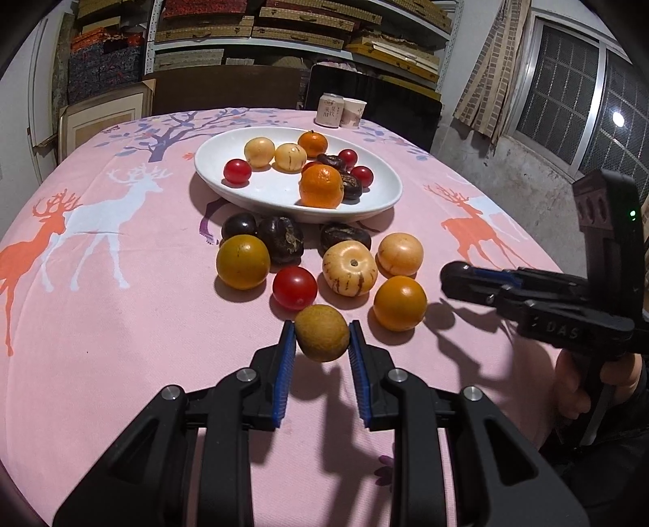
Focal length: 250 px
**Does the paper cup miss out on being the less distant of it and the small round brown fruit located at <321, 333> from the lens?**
yes

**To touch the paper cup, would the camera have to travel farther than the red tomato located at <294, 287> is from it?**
yes

